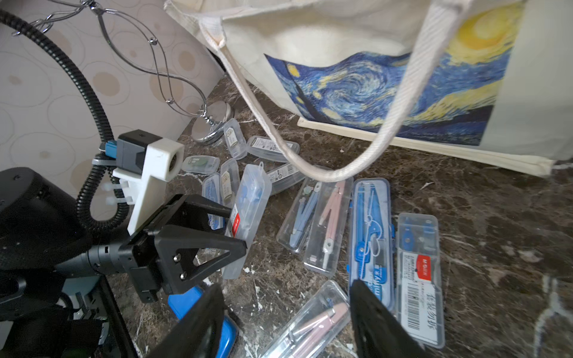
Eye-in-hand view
Would a move to the left bring the gripper in line with the case at (418,282)? Answer yes or no. Answer: no
would 10 cm of forward travel leave the gripper short of the case at (418,282)
Answer yes or no. Answer: no
